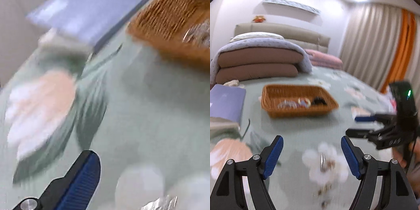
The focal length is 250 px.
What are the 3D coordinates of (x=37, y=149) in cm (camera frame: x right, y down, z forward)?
(-9.9, 6.3, 34.0)

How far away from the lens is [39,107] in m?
0.397

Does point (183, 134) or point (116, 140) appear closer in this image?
point (183, 134)

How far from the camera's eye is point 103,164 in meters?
0.280

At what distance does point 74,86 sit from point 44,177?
0.501ft

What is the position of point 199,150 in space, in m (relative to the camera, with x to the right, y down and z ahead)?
(0.095, 0.048, 0.239)

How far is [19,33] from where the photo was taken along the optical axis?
1.200 meters

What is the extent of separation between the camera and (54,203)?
8.6cm

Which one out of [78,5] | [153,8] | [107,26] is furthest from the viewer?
[78,5]

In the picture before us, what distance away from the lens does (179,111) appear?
28.1 centimetres

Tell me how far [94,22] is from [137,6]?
3.76 inches

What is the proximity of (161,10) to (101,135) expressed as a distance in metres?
0.202

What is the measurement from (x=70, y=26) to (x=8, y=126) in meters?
0.206

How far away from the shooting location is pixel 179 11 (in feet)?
1.198

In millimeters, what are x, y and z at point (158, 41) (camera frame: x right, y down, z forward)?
(61, -75, 280)

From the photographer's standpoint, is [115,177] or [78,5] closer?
[115,177]

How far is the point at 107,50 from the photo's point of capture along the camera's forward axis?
16.50 inches

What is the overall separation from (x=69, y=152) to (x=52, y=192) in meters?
0.223

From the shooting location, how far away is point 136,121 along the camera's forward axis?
298 mm

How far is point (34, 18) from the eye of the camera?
18.45 inches

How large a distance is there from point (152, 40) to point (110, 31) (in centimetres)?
16.6

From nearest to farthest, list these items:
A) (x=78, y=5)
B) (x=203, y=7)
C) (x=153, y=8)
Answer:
1. (x=153, y=8)
2. (x=203, y=7)
3. (x=78, y=5)
